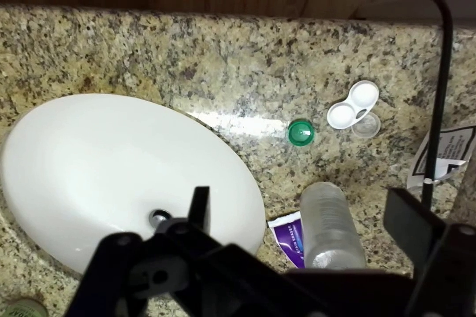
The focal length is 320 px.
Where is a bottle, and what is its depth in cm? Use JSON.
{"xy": [329, 224], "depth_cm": 32.1}
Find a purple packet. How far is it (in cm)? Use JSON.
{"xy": [289, 237], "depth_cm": 43.0}
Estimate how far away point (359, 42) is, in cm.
34.5
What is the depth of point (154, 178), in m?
0.453
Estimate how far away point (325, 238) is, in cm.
30.7
